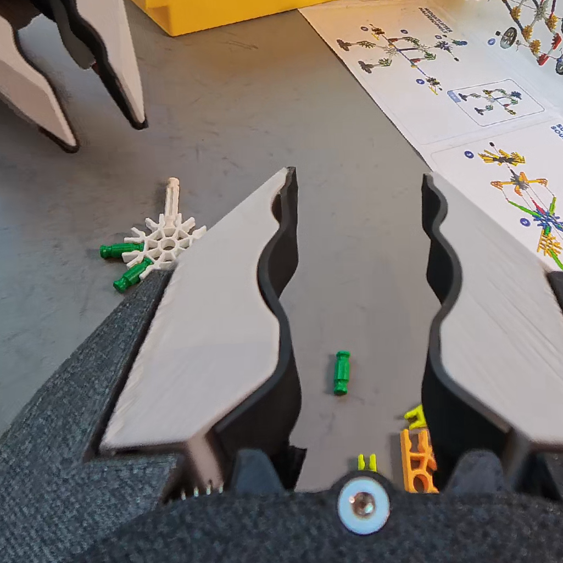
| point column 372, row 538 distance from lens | 5.5 cm |
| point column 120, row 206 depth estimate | 23.4 cm |
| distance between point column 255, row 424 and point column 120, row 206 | 18.6 cm |
